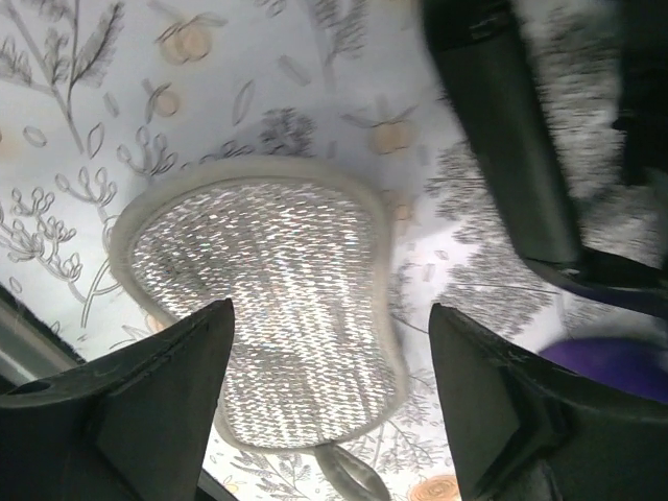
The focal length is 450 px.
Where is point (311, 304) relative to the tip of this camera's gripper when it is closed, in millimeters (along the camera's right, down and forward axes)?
(-7, 1, 31)

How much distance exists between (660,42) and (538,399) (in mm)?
100

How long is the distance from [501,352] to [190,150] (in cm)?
11.0

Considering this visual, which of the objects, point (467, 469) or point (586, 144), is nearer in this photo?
point (467, 469)

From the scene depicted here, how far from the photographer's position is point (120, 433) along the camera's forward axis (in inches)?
3.00

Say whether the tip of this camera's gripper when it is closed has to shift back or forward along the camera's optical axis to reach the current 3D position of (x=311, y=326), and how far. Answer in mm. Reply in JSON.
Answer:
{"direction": "forward", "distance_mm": 38}

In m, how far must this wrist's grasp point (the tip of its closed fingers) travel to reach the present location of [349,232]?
0.033

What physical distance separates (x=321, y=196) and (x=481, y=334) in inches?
2.92

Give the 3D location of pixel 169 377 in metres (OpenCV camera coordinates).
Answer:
(-0.036, 0.028, 0.098)

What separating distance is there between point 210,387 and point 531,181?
0.117 meters

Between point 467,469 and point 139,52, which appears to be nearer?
point 467,469

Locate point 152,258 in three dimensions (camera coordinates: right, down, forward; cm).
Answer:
(-6.5, 0.3, 16.1)

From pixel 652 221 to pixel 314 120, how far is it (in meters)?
0.149

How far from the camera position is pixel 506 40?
11.3cm

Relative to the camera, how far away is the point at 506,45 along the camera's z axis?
0.374 ft

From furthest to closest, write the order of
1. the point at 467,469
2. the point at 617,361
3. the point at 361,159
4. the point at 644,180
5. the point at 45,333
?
the point at 617,361 > the point at 45,333 > the point at 361,159 > the point at 644,180 > the point at 467,469

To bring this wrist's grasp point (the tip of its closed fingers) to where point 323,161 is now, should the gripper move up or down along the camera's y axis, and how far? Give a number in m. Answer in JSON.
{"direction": "up", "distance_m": 0.051}

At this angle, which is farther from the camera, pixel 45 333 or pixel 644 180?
pixel 45 333

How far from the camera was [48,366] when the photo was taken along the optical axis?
0.622 ft

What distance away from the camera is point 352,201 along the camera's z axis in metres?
0.160

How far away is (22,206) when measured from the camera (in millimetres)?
147

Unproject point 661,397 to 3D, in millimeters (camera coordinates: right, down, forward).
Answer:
(154, 69, 209)

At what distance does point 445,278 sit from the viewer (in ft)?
0.625

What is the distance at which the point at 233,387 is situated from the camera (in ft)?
0.655

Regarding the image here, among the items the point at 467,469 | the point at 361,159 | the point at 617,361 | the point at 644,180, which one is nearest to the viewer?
the point at 467,469

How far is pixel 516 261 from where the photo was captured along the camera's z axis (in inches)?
7.50
